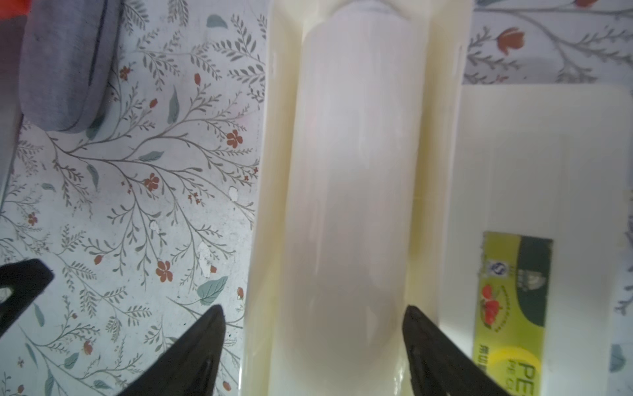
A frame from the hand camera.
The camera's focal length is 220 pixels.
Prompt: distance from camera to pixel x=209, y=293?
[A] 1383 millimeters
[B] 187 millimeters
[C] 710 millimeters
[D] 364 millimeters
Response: B

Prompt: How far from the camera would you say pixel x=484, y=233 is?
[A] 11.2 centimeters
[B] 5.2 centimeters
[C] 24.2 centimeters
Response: A

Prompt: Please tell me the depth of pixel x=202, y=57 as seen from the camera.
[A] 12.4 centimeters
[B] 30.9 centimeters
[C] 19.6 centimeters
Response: C

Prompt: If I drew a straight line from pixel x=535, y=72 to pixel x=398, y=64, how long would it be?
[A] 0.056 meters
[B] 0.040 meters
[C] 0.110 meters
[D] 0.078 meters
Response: C

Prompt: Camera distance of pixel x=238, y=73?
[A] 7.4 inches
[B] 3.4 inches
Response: A

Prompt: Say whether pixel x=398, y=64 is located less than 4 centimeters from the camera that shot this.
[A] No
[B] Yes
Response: A

